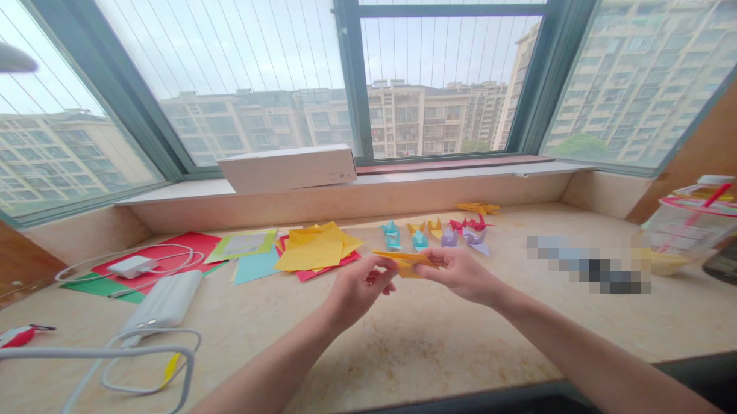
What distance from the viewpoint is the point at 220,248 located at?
55.2 centimetres

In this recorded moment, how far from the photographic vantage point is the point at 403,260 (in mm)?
282

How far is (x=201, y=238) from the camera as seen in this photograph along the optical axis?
63.6cm

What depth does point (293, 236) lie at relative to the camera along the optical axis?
531 millimetres

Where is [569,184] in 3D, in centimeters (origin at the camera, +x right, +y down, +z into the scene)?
(75.0, -11.1, 66.7)

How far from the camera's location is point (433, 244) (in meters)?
0.511

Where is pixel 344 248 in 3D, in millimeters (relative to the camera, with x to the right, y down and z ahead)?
(-60, 139, 490)

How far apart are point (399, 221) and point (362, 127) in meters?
0.503

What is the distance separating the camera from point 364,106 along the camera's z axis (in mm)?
691

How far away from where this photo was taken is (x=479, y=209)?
25.95 inches

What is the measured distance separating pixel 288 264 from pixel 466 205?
60.6 cm

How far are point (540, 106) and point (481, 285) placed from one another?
3.370 feet

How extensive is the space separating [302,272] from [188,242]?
459 mm

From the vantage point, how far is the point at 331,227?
1.870 ft

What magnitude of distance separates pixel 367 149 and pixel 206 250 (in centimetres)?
69.0

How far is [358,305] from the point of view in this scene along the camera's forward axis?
25.0 centimetres

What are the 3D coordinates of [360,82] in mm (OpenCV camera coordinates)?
(-25, -579, 661)
